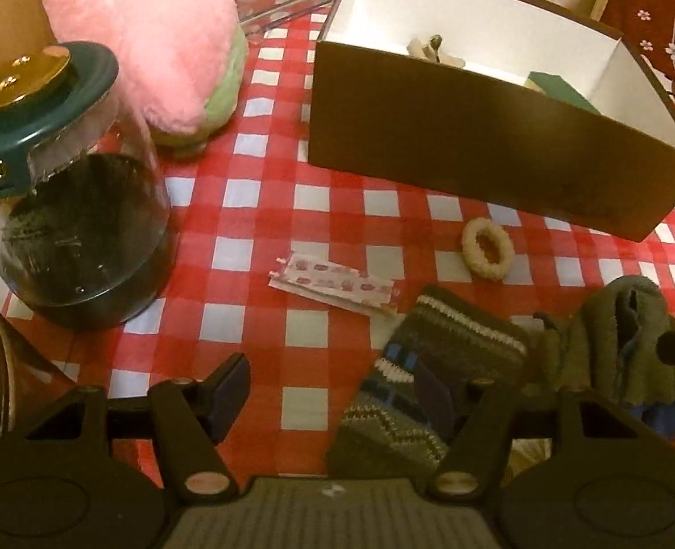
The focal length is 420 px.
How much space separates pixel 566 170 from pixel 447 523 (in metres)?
0.318

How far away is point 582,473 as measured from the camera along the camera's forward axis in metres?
0.057

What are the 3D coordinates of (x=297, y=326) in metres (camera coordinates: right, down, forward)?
(-0.026, 0.034, 0.277)

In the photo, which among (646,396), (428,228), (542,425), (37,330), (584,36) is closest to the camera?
(542,425)

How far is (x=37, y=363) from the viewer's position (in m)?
0.132

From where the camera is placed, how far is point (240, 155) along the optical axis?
0.344 metres

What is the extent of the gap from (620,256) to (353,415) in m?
0.294

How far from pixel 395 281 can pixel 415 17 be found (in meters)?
0.335

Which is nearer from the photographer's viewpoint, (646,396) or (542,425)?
(542,425)

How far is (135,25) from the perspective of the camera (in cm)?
23.1

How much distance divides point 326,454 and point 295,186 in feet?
0.678

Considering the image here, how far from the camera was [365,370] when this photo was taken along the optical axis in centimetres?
26.6

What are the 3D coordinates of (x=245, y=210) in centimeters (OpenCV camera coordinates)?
(-7.0, -4.8, 31.7)

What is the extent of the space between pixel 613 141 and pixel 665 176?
7.1cm

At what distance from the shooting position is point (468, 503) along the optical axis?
2.22 inches

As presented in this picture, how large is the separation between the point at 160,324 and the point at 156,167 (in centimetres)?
10.3

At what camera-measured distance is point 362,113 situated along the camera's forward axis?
0.292 metres

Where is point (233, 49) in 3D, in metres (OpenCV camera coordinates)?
(-0.084, -0.181, 0.302)

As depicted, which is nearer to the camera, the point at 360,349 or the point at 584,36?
the point at 360,349

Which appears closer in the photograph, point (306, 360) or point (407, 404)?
point (407, 404)

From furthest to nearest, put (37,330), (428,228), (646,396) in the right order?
(428,228) → (37,330) → (646,396)

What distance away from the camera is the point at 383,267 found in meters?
0.308

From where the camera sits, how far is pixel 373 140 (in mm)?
312
